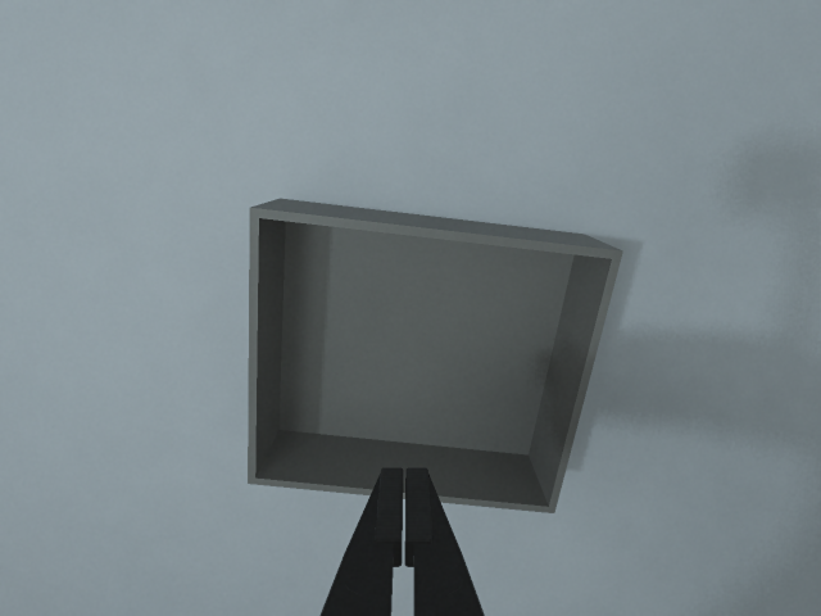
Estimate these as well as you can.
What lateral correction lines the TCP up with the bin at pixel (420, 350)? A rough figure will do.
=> 1cm to the right
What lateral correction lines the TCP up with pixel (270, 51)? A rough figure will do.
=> 7cm to the left
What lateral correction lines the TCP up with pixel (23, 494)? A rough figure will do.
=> 28cm to the left
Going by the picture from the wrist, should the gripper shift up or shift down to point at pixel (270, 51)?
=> up
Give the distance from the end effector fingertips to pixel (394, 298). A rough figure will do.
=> around 15cm
